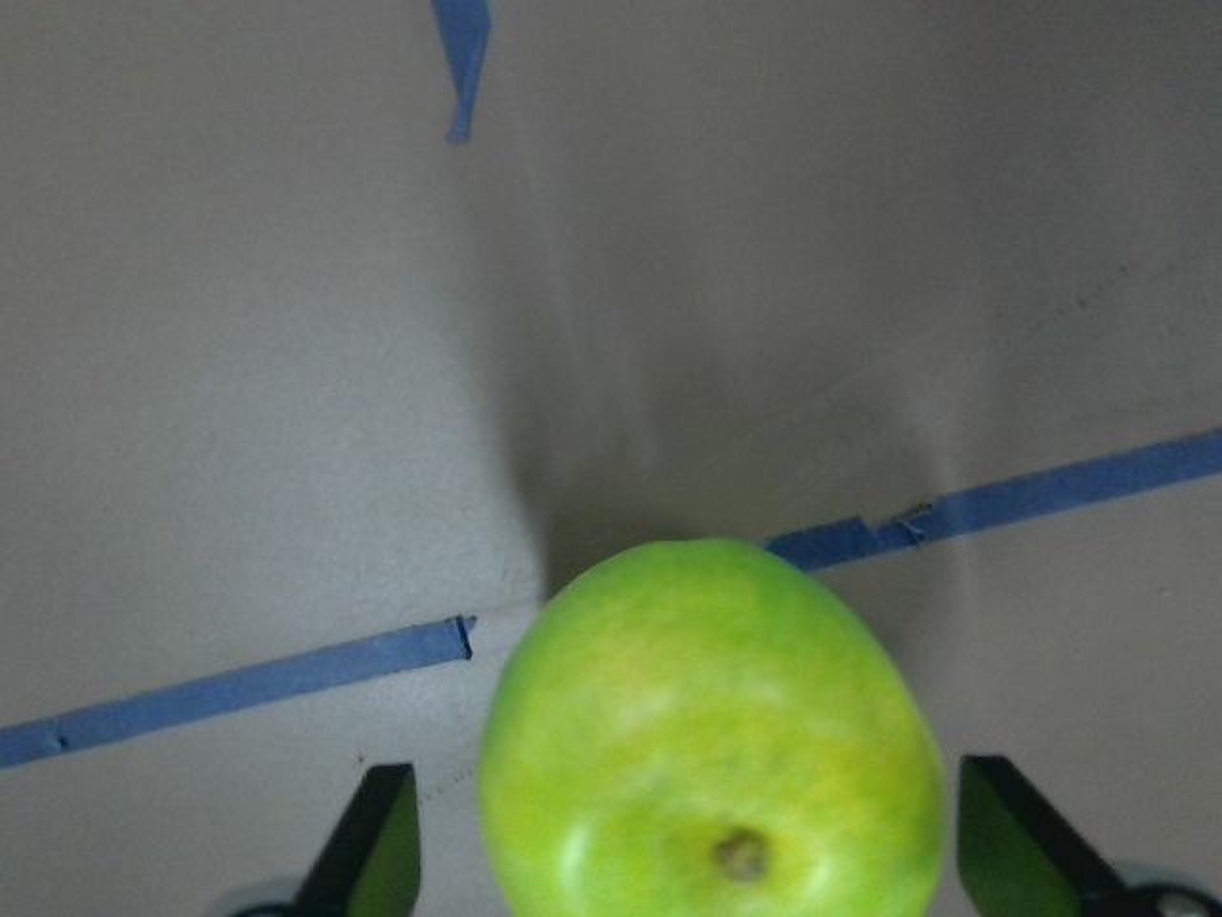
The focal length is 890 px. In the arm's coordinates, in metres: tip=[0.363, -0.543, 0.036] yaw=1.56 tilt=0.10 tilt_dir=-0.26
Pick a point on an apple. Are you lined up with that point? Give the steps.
Apple: pixel (707, 746)
Going straight down, the gripper lands at: (680, 778)
Error right in the picture ≈ 0.004 m
Error up in the picture ≈ 0.019 m
Picture right, in the arm's axes = (cos(yaw), sin(yaw)) = (cos(1.56), sin(1.56)) = (0.011, 1.000)
Picture up, in the arm's axes = (-sin(yaw), cos(yaw)) = (-1.000, 0.011)
Move = error right · picture right + error up · picture up = 0.004 · (0.011, 1.000) + 0.019 · (-1.000, 0.011) = (-0.019, 0.004) m
Goal = tip + move = (0.363, -0.543) + (-0.019, 0.004) = (0.344, -0.539) m
Length of the move = √((-0.019)² + 0.004²) = 0.019 m
Lined up (within 0.02 m)? 0.019 < 0.02, so yes
